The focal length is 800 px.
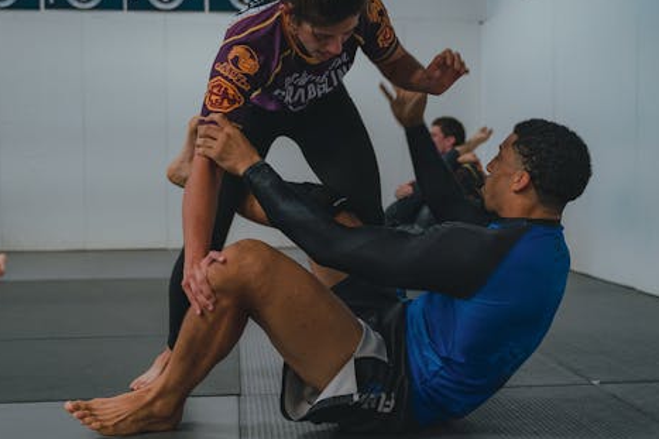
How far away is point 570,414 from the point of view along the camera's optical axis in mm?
2358

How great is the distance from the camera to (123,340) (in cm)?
350

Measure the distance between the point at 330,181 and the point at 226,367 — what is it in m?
1.00

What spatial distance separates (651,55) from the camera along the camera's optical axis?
467cm

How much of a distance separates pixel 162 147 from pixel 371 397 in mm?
6327

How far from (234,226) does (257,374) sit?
208 inches

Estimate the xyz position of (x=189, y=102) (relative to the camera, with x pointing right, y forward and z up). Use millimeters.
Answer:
(-1383, 7953, 1163)

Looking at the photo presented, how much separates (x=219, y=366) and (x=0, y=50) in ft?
19.2

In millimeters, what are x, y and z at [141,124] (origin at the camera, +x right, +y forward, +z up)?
(-1840, 7893, 930)

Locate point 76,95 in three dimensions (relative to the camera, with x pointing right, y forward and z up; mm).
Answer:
(-2448, 7823, 1207)

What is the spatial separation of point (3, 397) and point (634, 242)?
3821mm

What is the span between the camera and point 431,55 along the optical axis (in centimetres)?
802

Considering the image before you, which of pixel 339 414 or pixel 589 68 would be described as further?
pixel 589 68

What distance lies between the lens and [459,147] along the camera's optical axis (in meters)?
5.40

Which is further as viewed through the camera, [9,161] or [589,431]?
[9,161]

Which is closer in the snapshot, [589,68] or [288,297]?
[288,297]

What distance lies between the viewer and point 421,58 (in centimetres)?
810

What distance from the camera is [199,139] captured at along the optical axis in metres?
1.90

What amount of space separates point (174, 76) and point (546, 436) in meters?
6.42

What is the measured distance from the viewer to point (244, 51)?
205 cm

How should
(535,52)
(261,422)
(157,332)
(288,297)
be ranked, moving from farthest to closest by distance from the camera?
(535,52) > (157,332) > (261,422) > (288,297)

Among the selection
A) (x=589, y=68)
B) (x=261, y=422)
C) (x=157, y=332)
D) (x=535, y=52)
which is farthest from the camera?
(x=535, y=52)

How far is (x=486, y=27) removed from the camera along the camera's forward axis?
26.4ft
